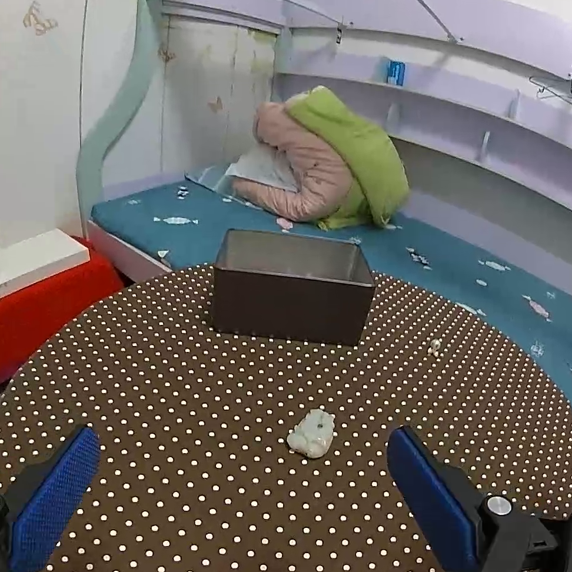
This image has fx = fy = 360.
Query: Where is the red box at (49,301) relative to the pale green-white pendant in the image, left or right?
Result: left
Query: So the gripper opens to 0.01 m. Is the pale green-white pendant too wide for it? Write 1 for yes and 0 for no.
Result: 1
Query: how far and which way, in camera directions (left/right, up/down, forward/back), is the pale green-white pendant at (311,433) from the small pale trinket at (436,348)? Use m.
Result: 0.152 m to the left / 0.053 m down / 0.092 m back
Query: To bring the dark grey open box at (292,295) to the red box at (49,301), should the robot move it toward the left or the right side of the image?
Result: left
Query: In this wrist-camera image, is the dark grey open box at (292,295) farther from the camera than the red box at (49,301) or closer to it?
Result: closer
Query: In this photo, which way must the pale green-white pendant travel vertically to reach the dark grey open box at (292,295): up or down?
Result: up
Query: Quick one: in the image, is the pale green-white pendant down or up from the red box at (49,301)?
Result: down
